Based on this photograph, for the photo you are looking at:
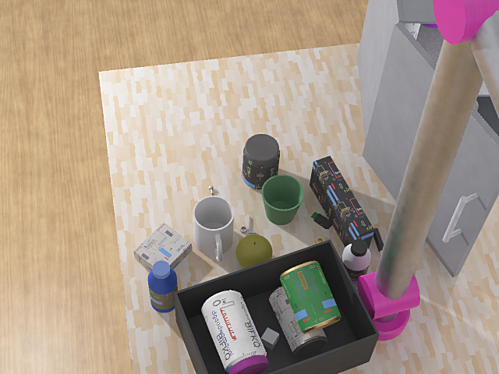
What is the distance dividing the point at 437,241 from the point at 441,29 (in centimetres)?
74.8

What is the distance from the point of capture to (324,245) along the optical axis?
1.609 metres

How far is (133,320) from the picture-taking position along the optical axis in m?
1.637

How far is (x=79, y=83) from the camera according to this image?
2.977m

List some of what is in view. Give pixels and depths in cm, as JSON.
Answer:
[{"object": "can", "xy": [309, 297], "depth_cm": 151.0}]

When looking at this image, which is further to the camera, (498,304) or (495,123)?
(495,123)

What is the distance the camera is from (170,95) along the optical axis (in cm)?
193.2

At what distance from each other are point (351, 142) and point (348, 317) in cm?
41.7

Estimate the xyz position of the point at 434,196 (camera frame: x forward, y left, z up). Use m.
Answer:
(1.280, -0.267, -0.014)

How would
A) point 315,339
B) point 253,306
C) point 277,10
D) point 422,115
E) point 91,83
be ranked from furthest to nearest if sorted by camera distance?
point 277,10
point 91,83
point 253,306
point 315,339
point 422,115

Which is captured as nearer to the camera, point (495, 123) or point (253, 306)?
point (253, 306)

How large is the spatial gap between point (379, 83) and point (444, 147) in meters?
0.559

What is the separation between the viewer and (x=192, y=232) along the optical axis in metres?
1.744

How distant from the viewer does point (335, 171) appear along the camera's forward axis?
5.683ft

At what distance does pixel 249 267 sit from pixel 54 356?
107.6 centimetres

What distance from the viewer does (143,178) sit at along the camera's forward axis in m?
1.810

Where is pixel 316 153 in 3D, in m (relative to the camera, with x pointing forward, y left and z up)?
(1.860, -0.140, 0.069)

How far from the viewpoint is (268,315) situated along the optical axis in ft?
5.408
